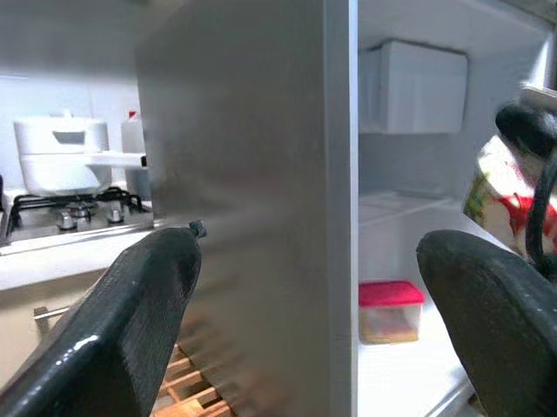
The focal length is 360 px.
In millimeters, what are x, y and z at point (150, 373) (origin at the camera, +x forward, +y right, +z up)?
(67, -25, -32)

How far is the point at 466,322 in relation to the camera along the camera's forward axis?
0.08 meters

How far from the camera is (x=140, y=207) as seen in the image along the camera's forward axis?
774 mm

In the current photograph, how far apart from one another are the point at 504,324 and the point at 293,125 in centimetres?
19.2

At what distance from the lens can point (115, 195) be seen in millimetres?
827

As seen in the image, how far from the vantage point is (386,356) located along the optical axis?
1.455 ft

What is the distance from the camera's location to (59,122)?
0.75 m

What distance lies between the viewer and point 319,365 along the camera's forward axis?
0.27 metres

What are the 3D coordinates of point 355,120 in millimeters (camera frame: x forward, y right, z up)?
(219, 45, 55)

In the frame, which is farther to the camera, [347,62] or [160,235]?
[347,62]

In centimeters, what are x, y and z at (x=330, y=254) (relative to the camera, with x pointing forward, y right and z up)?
(23.9, 3.2, -3.2)

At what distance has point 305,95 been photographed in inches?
8.82

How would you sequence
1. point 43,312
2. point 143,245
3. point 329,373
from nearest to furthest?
point 143,245 → point 329,373 → point 43,312

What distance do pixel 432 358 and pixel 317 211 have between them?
12.41 inches

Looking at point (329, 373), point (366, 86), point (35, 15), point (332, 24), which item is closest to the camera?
point (332, 24)

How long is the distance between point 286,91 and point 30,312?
0.51 metres

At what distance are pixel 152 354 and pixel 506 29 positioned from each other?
50.8 centimetres

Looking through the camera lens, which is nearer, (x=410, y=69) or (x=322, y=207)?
(x=322, y=207)

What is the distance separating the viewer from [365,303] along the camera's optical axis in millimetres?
456

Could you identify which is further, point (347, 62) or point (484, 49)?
point (484, 49)

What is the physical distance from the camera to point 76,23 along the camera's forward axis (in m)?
0.91

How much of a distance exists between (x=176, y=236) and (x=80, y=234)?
0.58 meters
